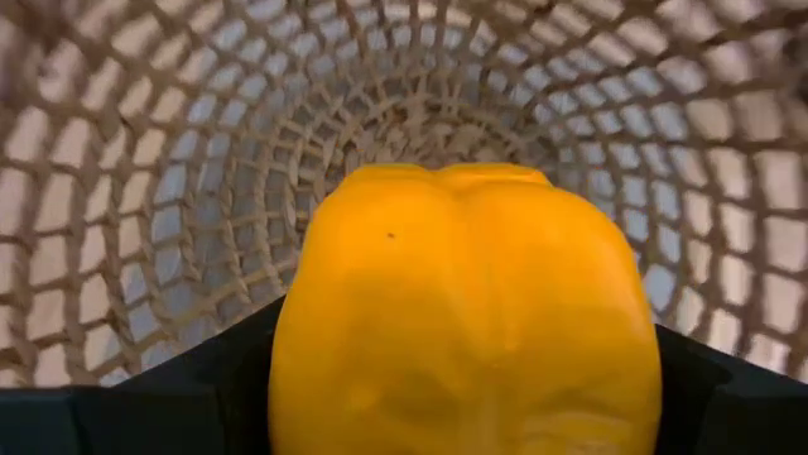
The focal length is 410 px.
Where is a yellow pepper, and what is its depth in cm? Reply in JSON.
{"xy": [467, 341], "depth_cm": 6.3}
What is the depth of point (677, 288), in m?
0.225
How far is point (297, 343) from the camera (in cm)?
6.9
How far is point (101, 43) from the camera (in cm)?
15.9
